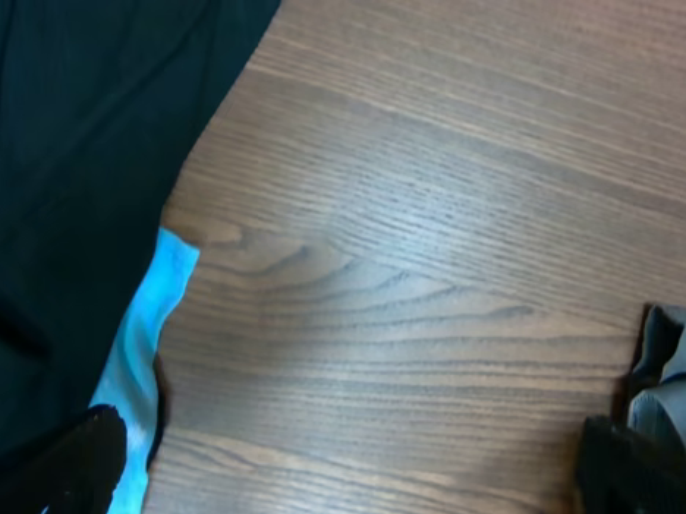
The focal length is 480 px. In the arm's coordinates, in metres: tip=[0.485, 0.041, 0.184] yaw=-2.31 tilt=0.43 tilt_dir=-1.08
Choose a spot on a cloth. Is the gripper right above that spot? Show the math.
Cloth: pixel (53, 95)
Going straight down, the gripper lands at: (301, 305)
Error right in the image ~ -0.126 m
Error up in the image ~ 0.110 m
Image right, in the arm's axes = (cos(yaw), sin(yaw)) = (cos(-2.31), sin(-2.31)) = (-0.674, -0.739)
Image up, in the arm's axes = (-sin(yaw), cos(yaw)) = (0.739, -0.674)
Move = error right * image right + error up * image up = -0.126 * (-0.674, -0.739) + 0.110 * (0.739, -0.674) = (0.166, 0.019) m
Goal = tip + move = (0.485, 0.041) + (0.166, 0.019) = (0.651, 0.060) m
Length of the move = sqrt(0.166**2 + 0.019**2) = 0.167 m
Lined up (within 0.02 m)? 0.167 >= 0.02, so no
